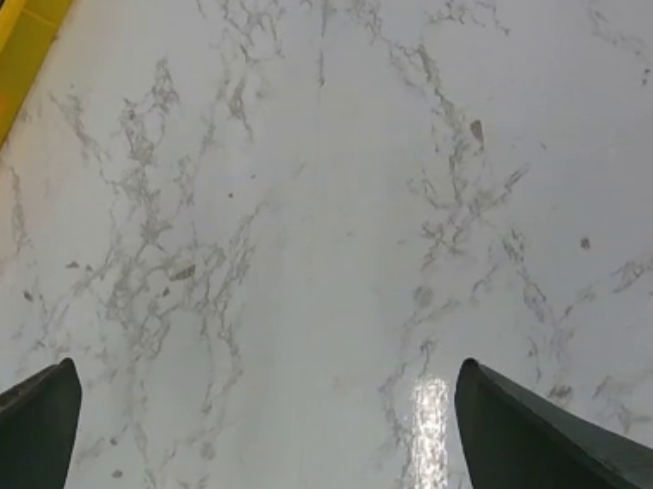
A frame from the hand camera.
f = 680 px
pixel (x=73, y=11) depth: 63.5 cm.
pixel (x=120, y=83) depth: 58.6 cm.
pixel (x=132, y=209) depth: 55.4 cm.
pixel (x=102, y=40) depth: 60.7 cm.
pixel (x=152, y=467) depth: 49.8 cm.
